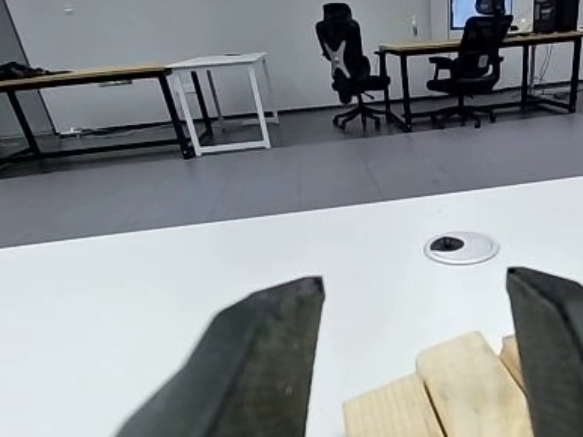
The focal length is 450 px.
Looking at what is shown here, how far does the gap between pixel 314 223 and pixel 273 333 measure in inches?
15.29

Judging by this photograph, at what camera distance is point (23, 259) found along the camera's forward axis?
0.469 meters

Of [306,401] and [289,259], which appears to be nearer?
[306,401]

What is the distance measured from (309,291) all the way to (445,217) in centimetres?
36.7

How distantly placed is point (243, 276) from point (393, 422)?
21.7 centimetres

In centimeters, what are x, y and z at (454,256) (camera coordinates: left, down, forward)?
(-13.0, 3.0, 34.9)

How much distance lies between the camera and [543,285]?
0.237 feet

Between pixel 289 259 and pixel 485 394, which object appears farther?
pixel 289 259

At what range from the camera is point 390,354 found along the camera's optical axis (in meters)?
0.243

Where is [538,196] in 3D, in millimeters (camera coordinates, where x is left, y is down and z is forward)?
(-258, -26, 444)

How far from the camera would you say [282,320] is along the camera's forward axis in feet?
0.249

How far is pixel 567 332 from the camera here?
0.059 meters

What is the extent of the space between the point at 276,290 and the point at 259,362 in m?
0.018

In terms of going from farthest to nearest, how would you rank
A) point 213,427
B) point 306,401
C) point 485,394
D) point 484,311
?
point 484,311, point 485,394, point 306,401, point 213,427

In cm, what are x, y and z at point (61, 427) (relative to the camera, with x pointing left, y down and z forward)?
(11.3, 10.5, 24.8)

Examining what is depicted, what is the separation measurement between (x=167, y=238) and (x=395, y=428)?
0.343 meters

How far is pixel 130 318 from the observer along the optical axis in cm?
34.0

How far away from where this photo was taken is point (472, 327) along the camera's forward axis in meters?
0.258

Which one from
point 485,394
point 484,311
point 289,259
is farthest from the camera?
point 289,259

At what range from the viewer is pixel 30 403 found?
272 millimetres

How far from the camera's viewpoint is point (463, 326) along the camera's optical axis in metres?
0.261

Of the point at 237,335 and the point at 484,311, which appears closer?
the point at 237,335

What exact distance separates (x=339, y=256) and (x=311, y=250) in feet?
0.103
